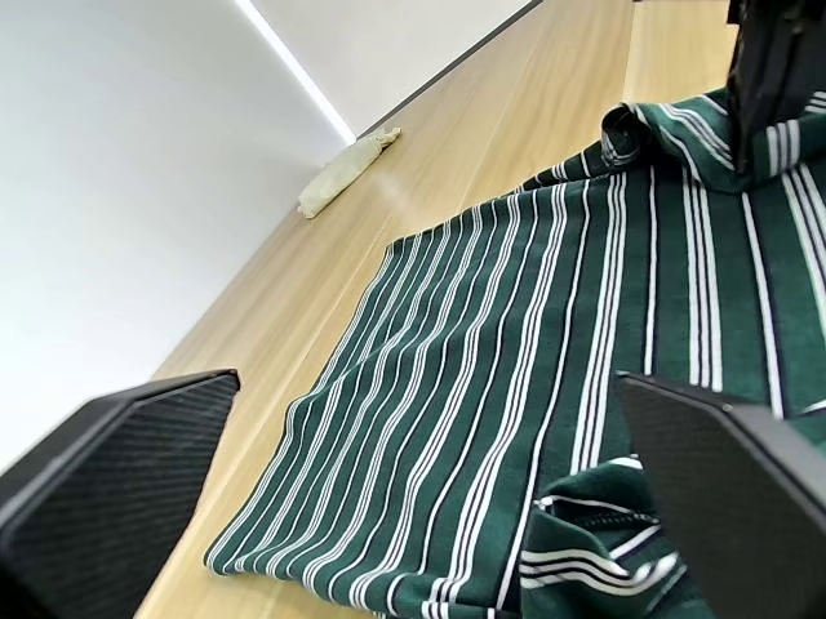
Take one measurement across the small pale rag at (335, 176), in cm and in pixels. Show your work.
Real span ~ 20.3 cm
Endpoints: (299, 211), (385, 130)
Span in the image = sqrt((385 - 299)**2 + (211 - 130)**2) = 118 px
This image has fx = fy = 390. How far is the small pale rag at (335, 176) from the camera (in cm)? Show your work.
Distance from the camera = focal length * real span / span in the image = 390 * 20.3 / 118 = 67.1 cm
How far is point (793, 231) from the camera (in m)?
0.15
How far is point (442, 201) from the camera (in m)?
0.39
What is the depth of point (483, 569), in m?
0.14
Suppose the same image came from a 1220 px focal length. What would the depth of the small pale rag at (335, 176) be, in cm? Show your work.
Distance from the camera = focal length * real span / span in the image = 1220 * 20.3 / 118 = 209.9 cm
